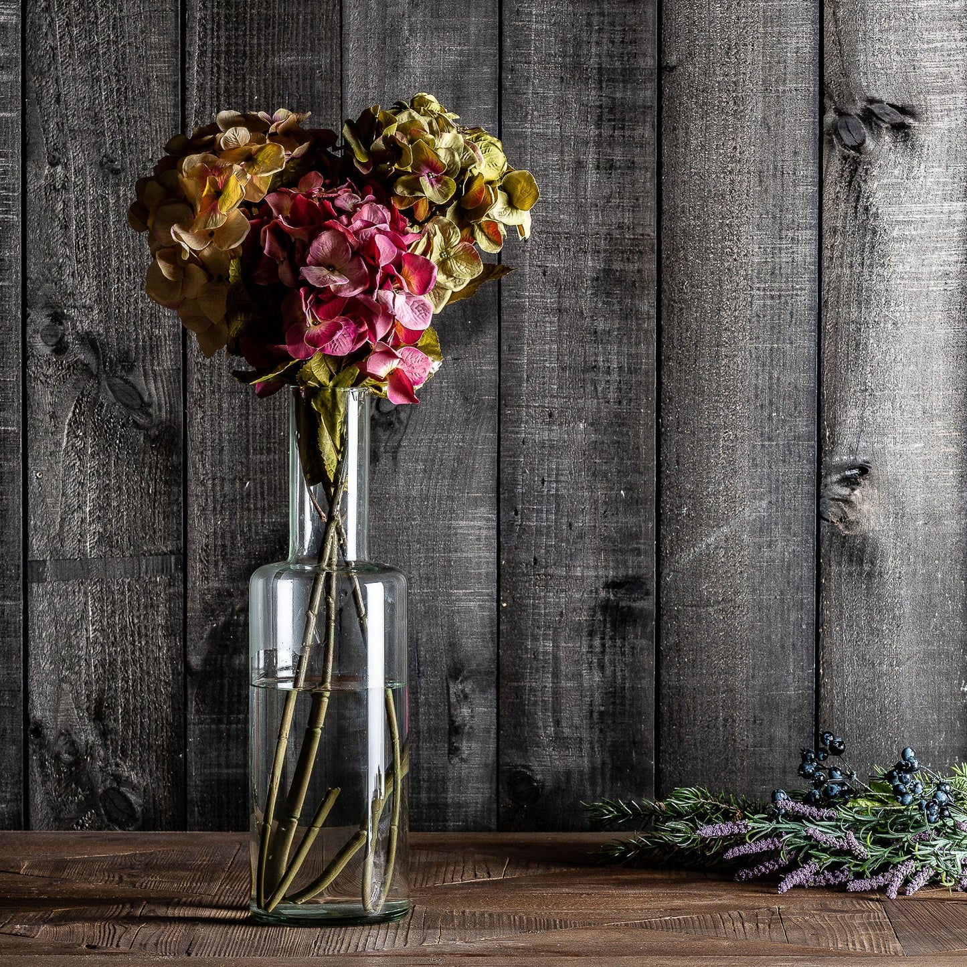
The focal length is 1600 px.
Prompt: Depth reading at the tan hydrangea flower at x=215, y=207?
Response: About 1089 mm.

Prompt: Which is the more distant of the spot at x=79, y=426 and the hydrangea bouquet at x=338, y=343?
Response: The spot at x=79, y=426.

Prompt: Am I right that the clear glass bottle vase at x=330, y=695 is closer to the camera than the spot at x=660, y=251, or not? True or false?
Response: True.

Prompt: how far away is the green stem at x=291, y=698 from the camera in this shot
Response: About 1169 mm.

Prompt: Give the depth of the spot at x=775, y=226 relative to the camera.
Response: About 1439 mm.

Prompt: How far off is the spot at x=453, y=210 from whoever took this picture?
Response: About 1145 mm.

